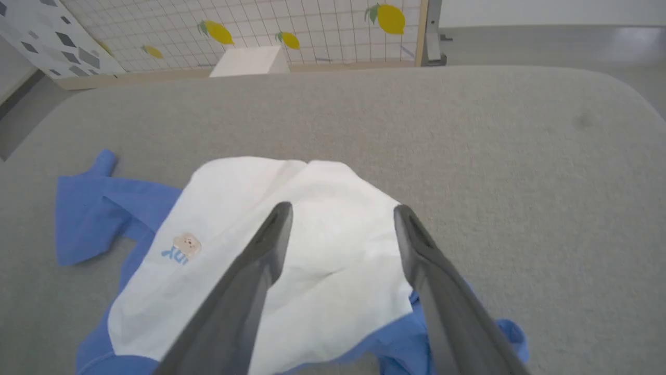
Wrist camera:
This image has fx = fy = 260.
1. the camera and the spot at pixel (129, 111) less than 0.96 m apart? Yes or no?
Yes.
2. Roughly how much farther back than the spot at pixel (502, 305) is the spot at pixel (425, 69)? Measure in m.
0.184 m.
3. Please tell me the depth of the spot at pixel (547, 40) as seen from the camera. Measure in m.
0.873 m.
